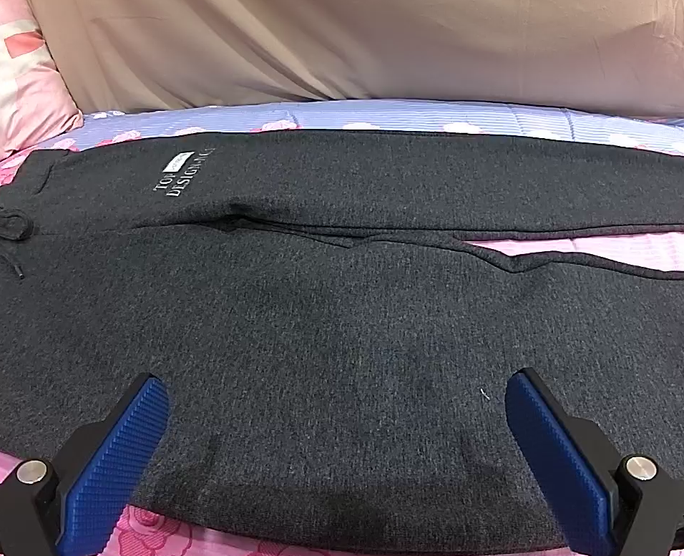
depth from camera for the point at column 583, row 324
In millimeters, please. Approximately 206 millimeters.
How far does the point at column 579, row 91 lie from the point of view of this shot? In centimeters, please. Approximately 43.3 centimeters.
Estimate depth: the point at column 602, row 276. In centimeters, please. Approximately 23.2 centimeters.
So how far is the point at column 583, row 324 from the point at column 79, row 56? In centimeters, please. Approximately 66.9 centimeters.
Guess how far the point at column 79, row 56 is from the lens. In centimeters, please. Approximately 49.1 centimeters.
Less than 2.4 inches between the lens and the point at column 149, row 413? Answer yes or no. No.
